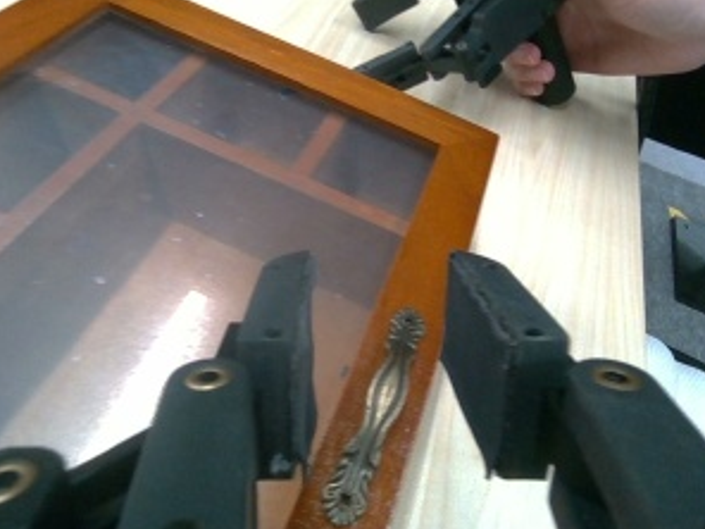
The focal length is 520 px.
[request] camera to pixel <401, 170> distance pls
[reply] 207 mm
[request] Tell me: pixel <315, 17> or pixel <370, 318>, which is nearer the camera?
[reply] Pixel <370, 318>
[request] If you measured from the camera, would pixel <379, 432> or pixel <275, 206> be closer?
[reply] Pixel <379, 432>
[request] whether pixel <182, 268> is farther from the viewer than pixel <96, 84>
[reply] Nope
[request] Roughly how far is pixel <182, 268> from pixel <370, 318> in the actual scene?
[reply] 64 mm
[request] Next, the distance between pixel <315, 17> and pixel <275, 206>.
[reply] 236 mm
